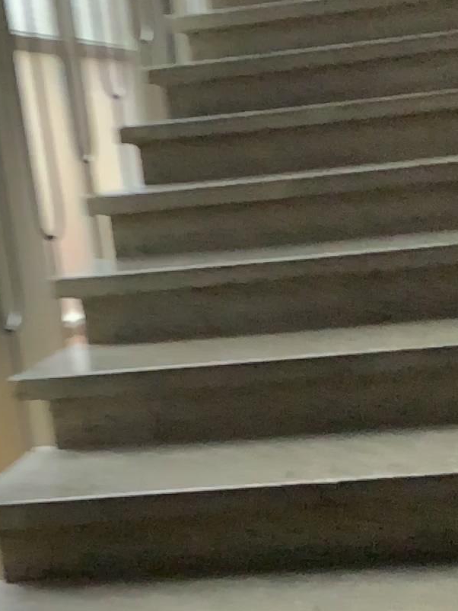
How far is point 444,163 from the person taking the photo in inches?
116

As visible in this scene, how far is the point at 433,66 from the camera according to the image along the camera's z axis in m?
3.28

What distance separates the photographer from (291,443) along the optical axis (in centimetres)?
220

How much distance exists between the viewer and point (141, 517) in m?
2.09

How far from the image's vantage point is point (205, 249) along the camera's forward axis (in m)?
2.90

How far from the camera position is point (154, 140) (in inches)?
131

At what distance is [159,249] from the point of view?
9.77 feet

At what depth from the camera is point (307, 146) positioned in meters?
3.14

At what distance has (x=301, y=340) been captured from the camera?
2405mm
